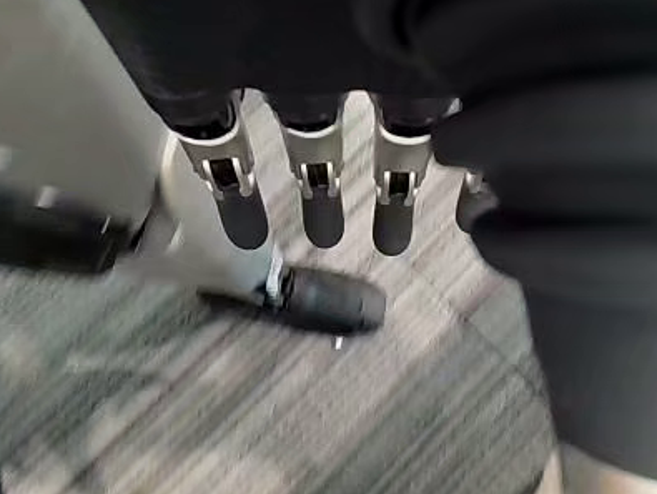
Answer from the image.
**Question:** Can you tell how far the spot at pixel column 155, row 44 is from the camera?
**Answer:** 7.9 cm

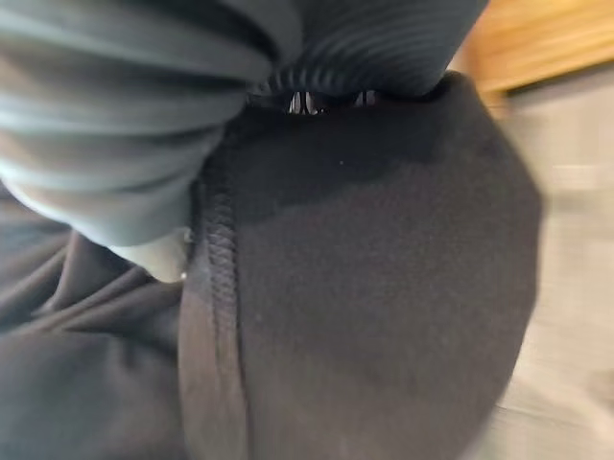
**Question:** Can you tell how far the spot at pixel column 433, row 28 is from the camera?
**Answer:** 9.0 cm

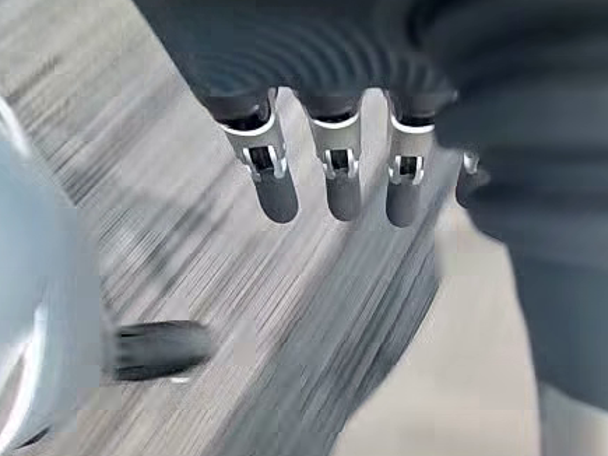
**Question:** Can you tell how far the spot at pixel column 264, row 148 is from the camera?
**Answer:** 14.8 cm

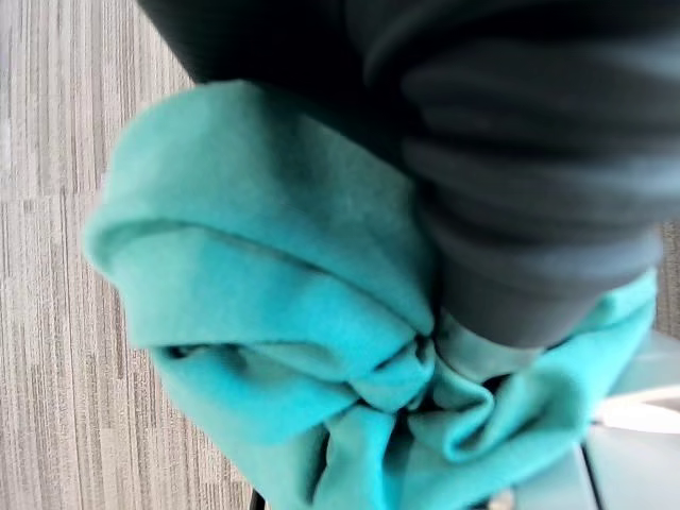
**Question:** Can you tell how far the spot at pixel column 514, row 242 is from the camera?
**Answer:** 6.1 cm

